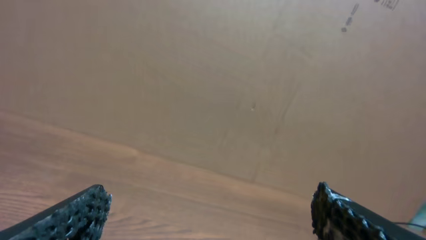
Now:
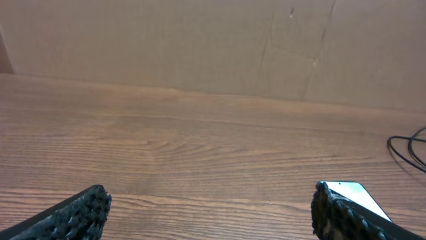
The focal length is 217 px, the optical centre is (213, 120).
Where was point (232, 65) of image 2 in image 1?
[195, 138]
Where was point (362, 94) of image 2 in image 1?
[303, 185]
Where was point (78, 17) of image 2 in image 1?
[59, 64]
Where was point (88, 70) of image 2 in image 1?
[50, 112]
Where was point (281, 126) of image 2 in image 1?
[228, 208]
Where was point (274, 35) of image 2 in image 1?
[236, 122]
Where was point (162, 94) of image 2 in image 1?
[121, 153]
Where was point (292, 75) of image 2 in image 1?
[246, 158]
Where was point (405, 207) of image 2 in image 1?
out of view
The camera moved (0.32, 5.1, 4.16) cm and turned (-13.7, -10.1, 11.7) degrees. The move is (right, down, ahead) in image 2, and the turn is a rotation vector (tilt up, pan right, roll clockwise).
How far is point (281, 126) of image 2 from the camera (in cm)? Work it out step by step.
Same point in image 1: (228, 208)
Lens distortion: small
Corrected for the turn = (228, 208) rotated by (13.7, 10.1, -11.7) degrees = (277, 146)
Disparity in y = 146 - 126 = 20 px
Pixels from centre = 146 - 120 = 26 px
Depth = (focal length * move down - pixels from centre * move ahead) / disparity = (217 * 5.1 - 26 * 4.16) / 20 = (1106.7 - 108.16) / 20 = 998.54 / 20 = 49.9 cm
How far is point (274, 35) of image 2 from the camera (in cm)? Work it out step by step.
Same point in image 1: (236, 122)
Lens distortion: small
Corrected for the turn = (236, 122) rotated by (13.7, 10.1, -11.7) degrees = (271, 59)
Disparity in y = 59 - 35 = 24 px
Pixels from centre = 59 - 120 = -61 px
Depth = (focal length * move down - pixels from centre * move ahead) / disparity = (217 * 5.1 - (-61) * 4.16) / 24 = (1106.7 - (-253.76)) / 24 = 1360.46 / 24 = 56.7 cm
